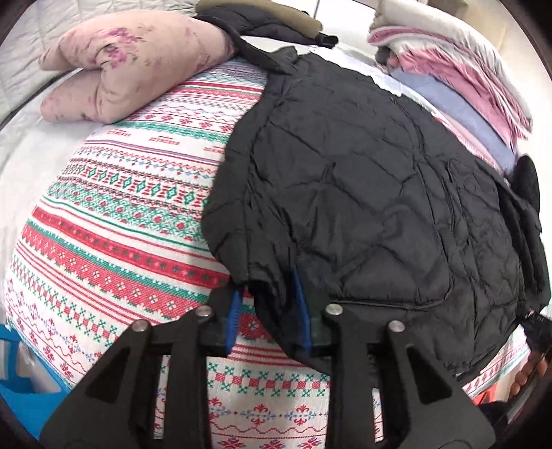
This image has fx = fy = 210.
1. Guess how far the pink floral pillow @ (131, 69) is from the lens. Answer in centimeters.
Its depth is about 17.4 centimetres.
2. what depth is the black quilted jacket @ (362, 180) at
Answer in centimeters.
The camera is 18.4 centimetres from the black quilted jacket @ (362, 180).
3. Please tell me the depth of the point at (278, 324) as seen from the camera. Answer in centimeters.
I'd say 11.3 centimetres.
